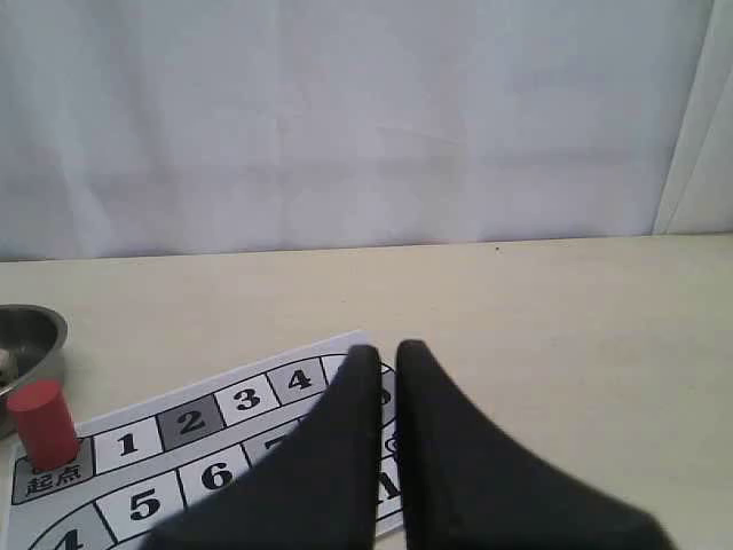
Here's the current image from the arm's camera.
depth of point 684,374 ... 46.7 cm.
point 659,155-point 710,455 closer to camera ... Point 710,455.
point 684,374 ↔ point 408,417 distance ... 45.7 cm.
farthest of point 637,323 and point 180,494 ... Point 637,323.
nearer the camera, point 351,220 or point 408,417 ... Point 408,417.
